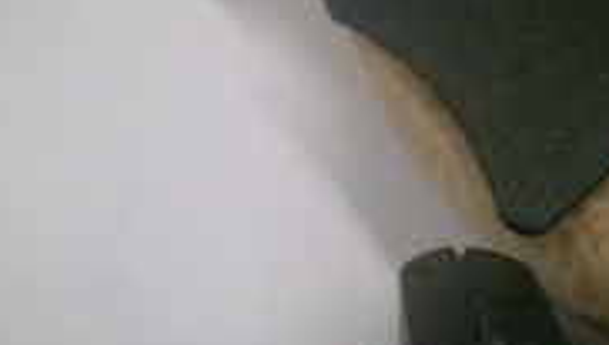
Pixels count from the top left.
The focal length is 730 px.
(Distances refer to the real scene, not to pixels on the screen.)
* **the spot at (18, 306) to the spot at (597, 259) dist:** 10.9 centimetres
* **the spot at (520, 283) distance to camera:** 8.9 centimetres
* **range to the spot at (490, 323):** 8.0 centimetres
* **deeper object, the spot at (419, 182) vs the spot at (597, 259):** the spot at (419, 182)
